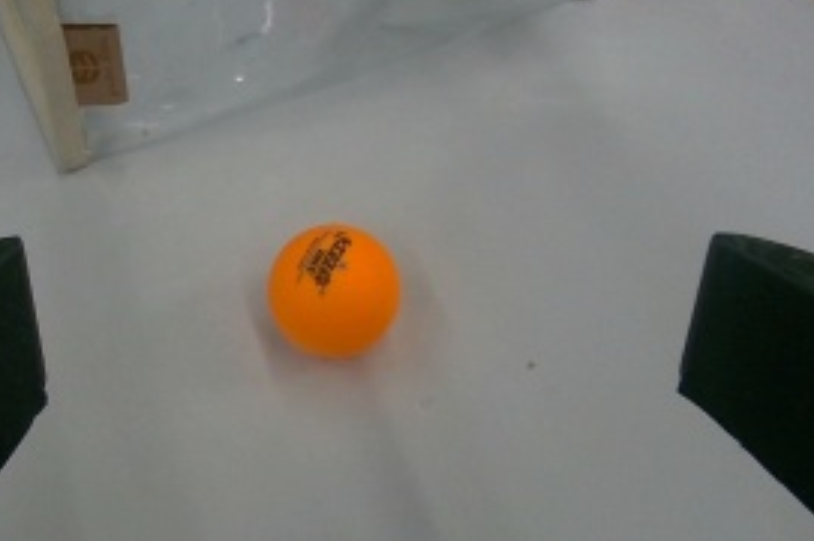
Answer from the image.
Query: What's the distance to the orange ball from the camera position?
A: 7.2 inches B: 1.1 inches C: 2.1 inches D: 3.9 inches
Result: A
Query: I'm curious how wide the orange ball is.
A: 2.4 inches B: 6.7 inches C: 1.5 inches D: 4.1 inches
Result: C
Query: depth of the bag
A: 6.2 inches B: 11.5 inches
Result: B
